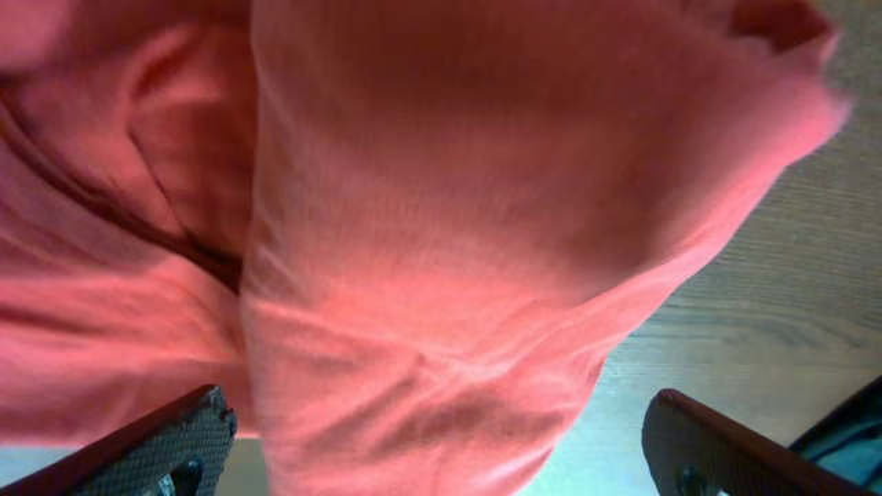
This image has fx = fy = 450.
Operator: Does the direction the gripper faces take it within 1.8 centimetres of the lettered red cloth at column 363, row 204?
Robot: no
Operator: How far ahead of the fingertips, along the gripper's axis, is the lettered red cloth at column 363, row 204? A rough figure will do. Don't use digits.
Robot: two centimetres
